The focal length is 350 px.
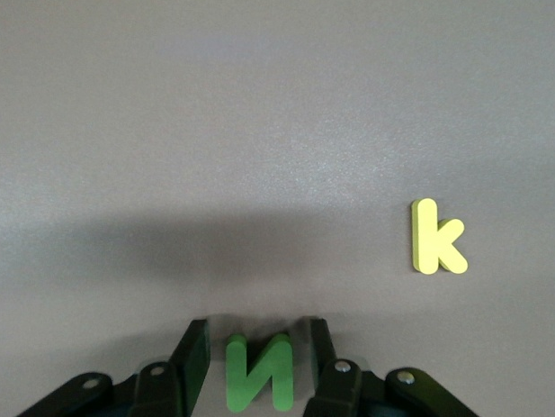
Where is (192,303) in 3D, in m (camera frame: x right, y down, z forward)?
(-0.038, 0.043, 0.158)

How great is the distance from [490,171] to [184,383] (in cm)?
15.7

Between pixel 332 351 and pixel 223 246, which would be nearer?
pixel 332 351

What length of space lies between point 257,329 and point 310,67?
0.121 m

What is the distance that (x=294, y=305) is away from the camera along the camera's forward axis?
15.8cm

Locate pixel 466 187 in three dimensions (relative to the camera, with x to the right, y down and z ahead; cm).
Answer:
(8.7, -1.0, 15.8)

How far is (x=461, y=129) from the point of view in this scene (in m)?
0.158

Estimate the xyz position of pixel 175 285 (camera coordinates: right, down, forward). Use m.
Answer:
(-0.046, 0.035, 0.157)

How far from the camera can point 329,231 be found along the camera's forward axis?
158 mm

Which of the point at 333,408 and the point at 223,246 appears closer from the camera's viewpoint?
the point at 333,408

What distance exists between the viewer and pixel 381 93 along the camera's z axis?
158 mm

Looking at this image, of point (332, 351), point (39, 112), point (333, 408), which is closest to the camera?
point (333, 408)

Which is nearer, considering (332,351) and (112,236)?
(332,351)

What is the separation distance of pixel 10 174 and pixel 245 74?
0.375 ft

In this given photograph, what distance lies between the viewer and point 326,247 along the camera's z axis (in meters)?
0.158

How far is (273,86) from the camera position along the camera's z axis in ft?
0.515

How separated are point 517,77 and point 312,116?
9.7 centimetres

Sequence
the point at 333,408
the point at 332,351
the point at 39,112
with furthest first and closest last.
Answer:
the point at 39,112
the point at 332,351
the point at 333,408

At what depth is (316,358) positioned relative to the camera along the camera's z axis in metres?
0.124

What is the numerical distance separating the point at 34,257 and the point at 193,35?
12.3 centimetres

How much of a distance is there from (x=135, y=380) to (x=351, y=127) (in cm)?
13.2

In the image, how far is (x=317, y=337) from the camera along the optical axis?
0.139m

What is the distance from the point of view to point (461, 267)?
151 mm
